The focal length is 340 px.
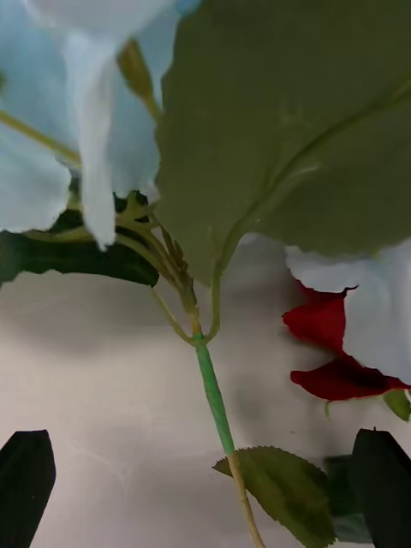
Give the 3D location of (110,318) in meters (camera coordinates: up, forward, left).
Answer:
(-0.020, 0.155, 0.043)

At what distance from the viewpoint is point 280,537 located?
0.16 m

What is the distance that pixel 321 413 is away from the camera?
165mm

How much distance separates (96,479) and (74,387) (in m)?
0.04

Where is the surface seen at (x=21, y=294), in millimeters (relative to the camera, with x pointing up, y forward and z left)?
(-9, 151, 82)

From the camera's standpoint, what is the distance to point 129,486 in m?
0.16

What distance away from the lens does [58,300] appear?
15.3 cm

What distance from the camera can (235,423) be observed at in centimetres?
16.1

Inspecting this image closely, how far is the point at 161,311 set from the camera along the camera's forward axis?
0.16 meters

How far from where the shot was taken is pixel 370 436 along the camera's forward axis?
9.2 cm

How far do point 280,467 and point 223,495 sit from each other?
0.104ft

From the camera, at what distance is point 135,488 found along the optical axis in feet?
0.52

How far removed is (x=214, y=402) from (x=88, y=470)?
6.7cm

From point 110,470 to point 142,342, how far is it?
62 mm

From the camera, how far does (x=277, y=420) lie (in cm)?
16.3

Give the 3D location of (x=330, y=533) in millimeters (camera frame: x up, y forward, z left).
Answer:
(-109, 140, -54)

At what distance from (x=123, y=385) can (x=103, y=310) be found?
0.04m

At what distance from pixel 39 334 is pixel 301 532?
13.9 centimetres
